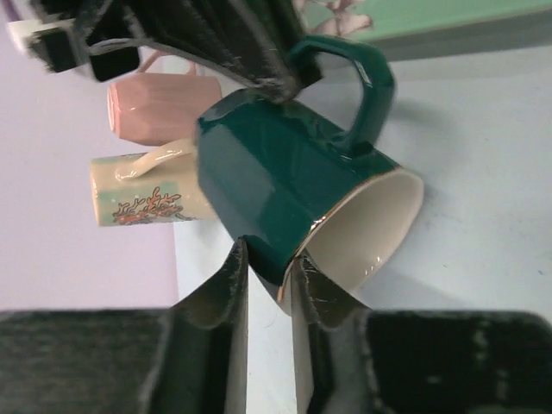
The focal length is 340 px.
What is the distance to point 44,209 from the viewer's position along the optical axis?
0.553 metres

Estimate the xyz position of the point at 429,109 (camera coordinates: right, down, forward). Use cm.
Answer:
(7.2, -4.8, 16.2)

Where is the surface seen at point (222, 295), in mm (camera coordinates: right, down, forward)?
(-15, 22, 88)

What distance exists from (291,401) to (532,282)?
10.33 inches

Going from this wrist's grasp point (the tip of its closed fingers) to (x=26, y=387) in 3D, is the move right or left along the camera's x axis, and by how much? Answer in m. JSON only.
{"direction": "left", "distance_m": 0.021}

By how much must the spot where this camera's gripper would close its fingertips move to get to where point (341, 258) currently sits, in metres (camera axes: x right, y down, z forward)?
(0.035, 0.009, 0.032)

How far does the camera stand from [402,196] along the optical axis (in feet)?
0.525

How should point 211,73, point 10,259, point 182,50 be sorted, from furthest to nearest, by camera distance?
point 10,259 > point 211,73 > point 182,50

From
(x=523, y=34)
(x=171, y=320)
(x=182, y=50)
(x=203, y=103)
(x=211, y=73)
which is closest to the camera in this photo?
(x=171, y=320)

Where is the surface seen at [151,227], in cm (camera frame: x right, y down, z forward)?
(-24.7, 3.4, 65.0)

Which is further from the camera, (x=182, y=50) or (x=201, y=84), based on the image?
(x=201, y=84)

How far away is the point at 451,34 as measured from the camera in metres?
0.145

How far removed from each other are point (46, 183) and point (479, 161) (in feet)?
2.021

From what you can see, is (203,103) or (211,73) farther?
(211,73)

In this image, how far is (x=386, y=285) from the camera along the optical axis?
0.656ft

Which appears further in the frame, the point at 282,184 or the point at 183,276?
the point at 183,276

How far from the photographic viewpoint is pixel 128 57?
0.240m

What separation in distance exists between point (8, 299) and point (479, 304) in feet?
2.250

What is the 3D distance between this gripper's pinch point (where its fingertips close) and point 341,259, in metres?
0.049

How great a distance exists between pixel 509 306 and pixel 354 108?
0.429ft

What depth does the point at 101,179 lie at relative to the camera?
337 mm

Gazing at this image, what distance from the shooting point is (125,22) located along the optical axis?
0.160 m

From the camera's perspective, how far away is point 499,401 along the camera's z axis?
0.097 ft

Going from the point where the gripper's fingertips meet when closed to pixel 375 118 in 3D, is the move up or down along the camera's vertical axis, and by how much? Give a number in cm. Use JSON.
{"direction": "up", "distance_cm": 5.0}

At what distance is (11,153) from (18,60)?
13.7 cm

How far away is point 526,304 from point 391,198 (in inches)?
2.75

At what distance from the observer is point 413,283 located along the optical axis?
183 millimetres
